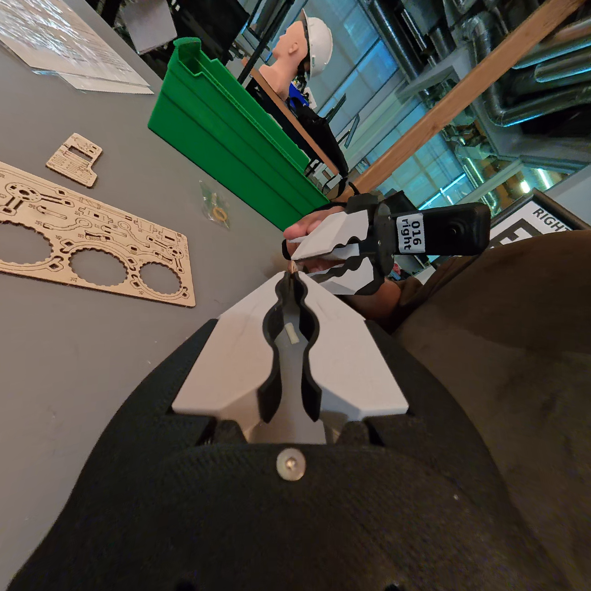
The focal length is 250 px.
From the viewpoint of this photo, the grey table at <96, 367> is fourteen centimetres away.
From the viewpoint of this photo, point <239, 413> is seven centimetres away.
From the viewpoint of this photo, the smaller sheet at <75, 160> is twenty-one centimetres away.
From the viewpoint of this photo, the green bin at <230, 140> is thirty-five centimetres away.
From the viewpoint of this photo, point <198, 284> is twenty-four centimetres away.
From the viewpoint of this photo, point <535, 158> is two hundred eighty-eight centimetres away.
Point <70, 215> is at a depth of eighteen centimetres.
